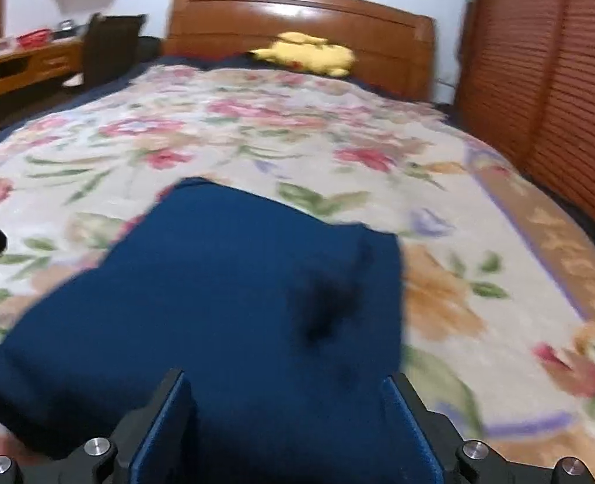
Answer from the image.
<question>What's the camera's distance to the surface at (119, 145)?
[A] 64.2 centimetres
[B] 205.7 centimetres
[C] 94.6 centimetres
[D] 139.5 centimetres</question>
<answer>[A]</answer>
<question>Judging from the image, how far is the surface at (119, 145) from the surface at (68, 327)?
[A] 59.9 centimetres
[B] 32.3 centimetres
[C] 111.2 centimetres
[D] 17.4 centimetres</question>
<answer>[A]</answer>
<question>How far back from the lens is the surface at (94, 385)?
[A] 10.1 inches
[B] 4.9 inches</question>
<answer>[B]</answer>
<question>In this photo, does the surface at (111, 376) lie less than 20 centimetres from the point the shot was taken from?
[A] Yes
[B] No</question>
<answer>[A]</answer>
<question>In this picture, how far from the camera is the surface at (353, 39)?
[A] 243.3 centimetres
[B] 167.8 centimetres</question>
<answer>[B]</answer>
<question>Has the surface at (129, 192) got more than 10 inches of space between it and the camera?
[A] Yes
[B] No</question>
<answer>[A]</answer>
